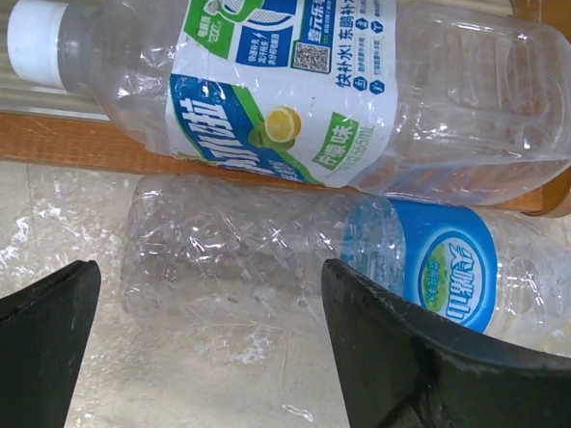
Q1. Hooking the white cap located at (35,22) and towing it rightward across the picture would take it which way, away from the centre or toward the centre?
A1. Toward the centre

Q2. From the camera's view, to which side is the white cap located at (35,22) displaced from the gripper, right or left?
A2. Left

